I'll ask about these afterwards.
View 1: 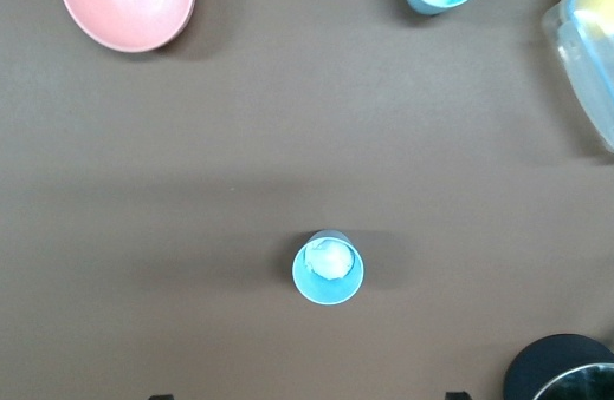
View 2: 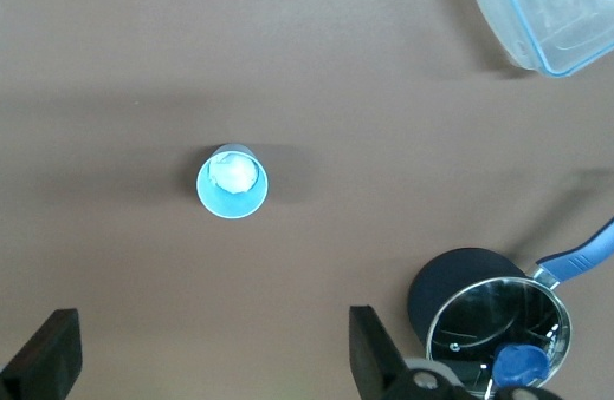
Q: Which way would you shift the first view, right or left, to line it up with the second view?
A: left
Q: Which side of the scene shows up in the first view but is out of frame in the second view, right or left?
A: left
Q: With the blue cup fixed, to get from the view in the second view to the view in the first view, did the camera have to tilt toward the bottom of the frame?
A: no
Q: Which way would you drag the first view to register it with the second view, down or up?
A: up
